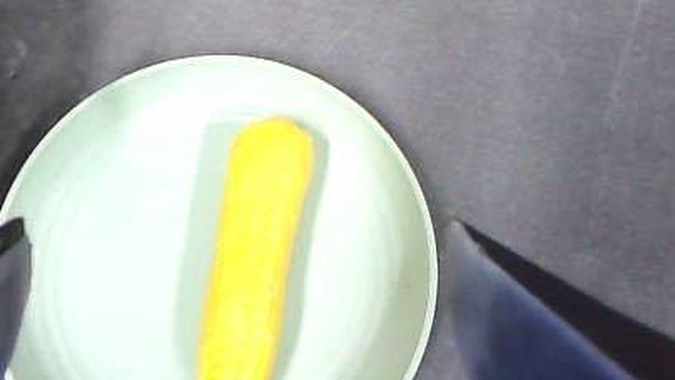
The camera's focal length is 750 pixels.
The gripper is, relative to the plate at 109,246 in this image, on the right.
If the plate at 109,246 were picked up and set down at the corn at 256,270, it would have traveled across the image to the right.
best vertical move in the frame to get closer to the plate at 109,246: down
